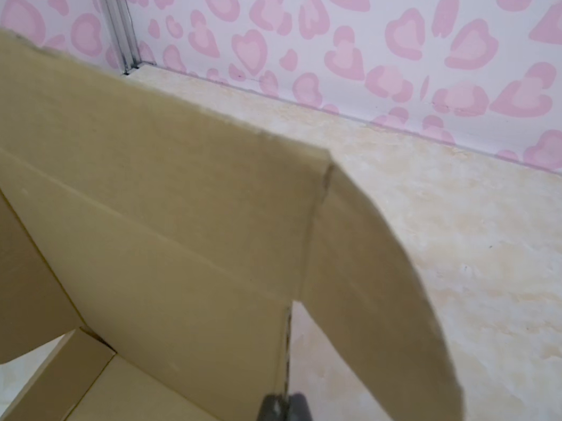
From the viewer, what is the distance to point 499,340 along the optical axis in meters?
0.339

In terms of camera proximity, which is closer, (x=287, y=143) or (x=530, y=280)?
(x=287, y=143)

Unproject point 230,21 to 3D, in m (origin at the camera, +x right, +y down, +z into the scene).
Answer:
(-0.088, -0.309, 0.627)

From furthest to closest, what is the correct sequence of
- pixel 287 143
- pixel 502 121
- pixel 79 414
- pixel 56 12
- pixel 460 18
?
pixel 56 12 > pixel 502 121 > pixel 460 18 > pixel 79 414 > pixel 287 143

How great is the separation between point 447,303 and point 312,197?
356 mm

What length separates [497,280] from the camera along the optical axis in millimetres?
383

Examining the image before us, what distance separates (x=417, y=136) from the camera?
1.855ft

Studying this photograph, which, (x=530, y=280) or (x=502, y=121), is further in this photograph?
(x=502, y=121)

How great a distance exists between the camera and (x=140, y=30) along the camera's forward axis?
2.397 ft

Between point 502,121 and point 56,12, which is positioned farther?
point 56,12

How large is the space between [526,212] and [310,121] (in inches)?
12.86

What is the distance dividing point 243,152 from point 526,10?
1.735 feet

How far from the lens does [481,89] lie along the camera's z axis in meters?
0.510

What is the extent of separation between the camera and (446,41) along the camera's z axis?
496mm

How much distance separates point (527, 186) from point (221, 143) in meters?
0.539

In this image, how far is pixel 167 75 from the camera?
694 millimetres

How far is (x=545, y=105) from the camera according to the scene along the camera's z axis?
0.485m

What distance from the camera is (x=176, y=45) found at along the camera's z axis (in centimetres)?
71.1

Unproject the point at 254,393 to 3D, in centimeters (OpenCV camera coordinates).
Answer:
(-1.2, 7.9, 16.5)

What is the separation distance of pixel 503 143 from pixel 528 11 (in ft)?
0.562

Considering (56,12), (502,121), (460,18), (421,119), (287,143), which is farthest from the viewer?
(56,12)

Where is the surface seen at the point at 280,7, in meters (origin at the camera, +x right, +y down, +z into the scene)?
(-0.001, -0.303, 0.572)

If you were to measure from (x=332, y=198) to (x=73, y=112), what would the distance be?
0.059 meters
